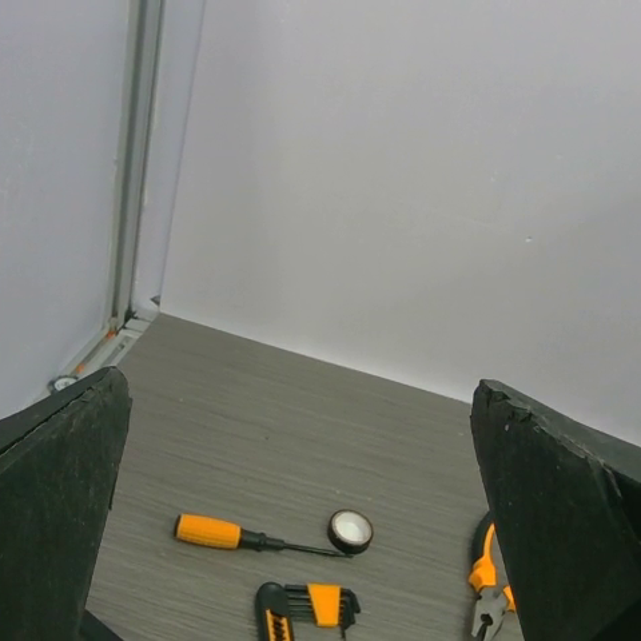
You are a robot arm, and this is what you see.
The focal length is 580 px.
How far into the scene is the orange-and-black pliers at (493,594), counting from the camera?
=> The depth is 50.6 cm.
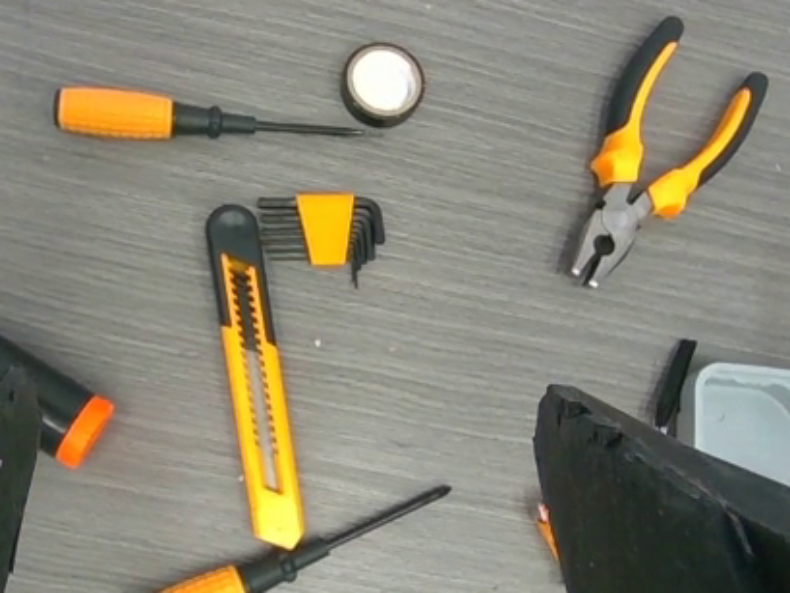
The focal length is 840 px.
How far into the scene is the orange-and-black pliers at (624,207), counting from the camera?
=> The depth is 41.8 cm.
